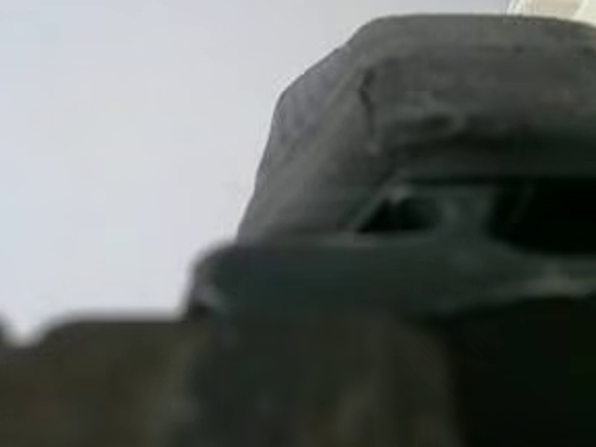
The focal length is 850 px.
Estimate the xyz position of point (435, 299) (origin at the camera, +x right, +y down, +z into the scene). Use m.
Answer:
(0.009, 0.005, 0.051)

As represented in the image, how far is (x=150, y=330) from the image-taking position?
2.33 inches

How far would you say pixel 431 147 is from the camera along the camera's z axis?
0.065m

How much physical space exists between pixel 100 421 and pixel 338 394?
17mm

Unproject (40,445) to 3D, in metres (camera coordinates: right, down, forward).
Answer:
(-0.017, 0.015, 0.058)

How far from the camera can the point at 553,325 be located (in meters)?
0.051

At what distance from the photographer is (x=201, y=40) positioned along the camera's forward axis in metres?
0.489

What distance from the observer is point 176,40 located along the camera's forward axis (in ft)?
1.591

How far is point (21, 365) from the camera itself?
2.55 inches

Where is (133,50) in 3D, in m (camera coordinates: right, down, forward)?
(-0.089, -0.094, 0.477)

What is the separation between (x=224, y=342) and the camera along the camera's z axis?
0.181ft

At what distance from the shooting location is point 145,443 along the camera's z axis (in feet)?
0.178

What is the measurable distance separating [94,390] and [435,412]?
2.4cm

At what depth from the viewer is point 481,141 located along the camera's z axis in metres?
0.065
